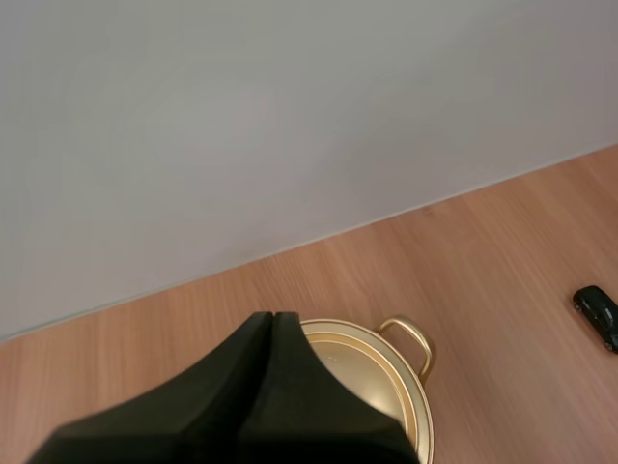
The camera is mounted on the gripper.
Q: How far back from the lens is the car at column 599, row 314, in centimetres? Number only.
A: 36.0
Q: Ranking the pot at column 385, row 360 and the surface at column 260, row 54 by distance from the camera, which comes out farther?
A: pot at column 385, row 360
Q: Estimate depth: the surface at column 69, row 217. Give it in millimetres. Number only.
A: 289
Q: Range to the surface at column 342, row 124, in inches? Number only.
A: 12.0
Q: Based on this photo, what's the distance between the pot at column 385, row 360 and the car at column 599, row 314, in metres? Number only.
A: 0.223
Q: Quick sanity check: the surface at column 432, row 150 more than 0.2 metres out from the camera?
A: Yes
